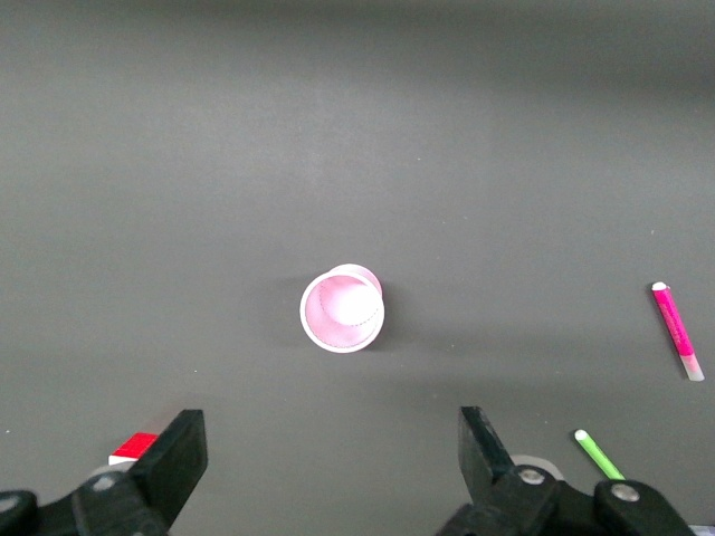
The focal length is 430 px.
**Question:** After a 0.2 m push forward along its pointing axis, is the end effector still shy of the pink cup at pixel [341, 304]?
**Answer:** yes

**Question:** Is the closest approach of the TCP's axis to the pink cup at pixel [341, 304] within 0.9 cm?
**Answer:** no

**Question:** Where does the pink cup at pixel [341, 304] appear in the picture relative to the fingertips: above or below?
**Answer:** above

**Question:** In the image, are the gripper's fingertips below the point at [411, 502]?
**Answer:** no

